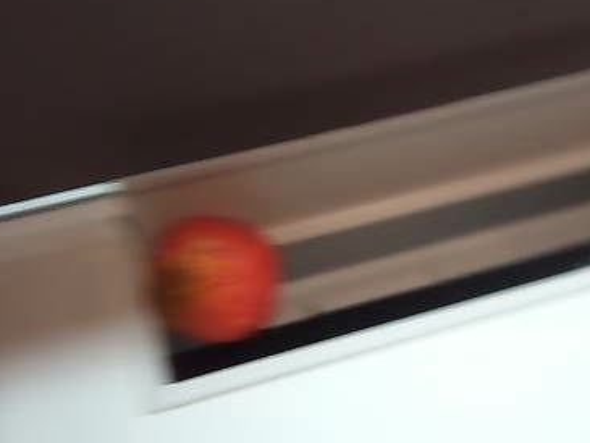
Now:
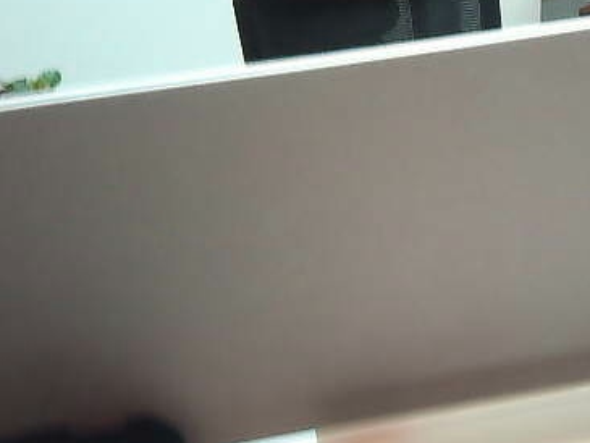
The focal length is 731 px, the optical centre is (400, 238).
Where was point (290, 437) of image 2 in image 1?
[76, 191]
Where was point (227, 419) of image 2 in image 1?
out of view
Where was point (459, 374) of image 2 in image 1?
[313, 93]
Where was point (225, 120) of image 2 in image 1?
out of view
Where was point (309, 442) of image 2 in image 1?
[113, 194]
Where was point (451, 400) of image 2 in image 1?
[304, 129]
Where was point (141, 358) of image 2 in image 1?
out of view
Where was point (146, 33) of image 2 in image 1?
out of view
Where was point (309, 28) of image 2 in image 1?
out of view
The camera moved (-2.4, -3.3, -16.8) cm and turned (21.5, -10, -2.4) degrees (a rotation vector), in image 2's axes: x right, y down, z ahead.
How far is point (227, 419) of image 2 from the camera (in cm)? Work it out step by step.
Same point in image 1: out of view, so can't triangulate
Depth: about 59.4 cm
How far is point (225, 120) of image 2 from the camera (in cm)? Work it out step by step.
Same point in image 1: out of view, so can't triangulate
Depth: about 45.2 cm
